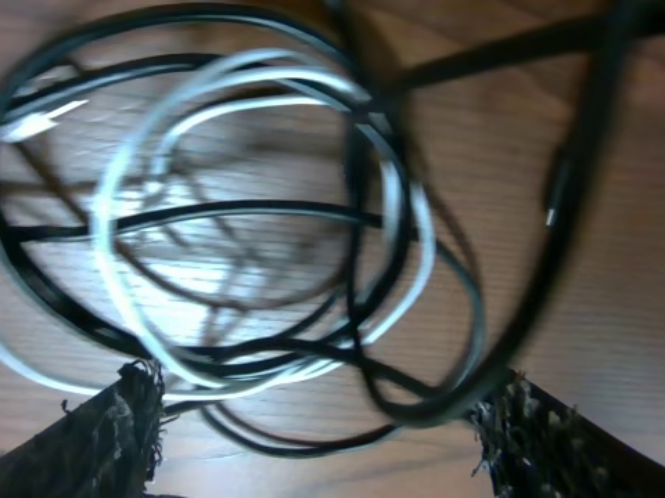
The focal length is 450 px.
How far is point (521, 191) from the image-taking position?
0.579 feet

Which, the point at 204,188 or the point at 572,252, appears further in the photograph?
the point at 572,252

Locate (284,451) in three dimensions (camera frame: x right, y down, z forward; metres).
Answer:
(-0.025, 0.105, 0.230)

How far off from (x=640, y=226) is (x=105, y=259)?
214mm

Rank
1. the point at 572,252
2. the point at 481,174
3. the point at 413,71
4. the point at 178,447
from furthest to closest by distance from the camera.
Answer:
the point at 178,447, the point at 572,252, the point at 481,174, the point at 413,71

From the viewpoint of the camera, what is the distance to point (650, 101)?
16.7 cm

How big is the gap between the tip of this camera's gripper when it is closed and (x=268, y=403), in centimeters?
12.6

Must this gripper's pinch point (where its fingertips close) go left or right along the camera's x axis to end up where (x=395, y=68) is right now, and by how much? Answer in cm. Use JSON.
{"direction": "right", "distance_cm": 2.5}

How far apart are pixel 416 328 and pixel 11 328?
0.17 metres

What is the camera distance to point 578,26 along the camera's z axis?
0.15 m

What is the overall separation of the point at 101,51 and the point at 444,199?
0.13 meters

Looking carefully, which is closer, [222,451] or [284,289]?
[284,289]

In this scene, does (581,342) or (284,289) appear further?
(581,342)

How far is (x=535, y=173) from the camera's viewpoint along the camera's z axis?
0.570 feet

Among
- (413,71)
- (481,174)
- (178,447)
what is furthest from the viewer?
(178,447)

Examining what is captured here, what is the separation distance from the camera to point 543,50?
15.1 cm

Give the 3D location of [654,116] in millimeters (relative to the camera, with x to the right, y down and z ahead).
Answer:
(118, -49, 170)

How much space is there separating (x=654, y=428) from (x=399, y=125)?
248 mm

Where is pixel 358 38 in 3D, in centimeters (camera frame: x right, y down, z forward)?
(0.8, -6.6, 14.0)

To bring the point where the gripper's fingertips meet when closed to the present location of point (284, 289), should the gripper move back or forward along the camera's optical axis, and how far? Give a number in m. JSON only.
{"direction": "forward", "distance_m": 0.087}

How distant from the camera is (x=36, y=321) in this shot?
17.0cm

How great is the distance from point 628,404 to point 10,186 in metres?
0.31

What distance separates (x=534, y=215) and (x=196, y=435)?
183 mm

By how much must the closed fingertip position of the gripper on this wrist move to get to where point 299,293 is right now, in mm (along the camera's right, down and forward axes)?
(-8, -16, 89)

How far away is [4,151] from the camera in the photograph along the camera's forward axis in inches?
5.43

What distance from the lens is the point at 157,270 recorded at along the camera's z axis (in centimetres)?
16.8

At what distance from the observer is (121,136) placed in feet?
0.47
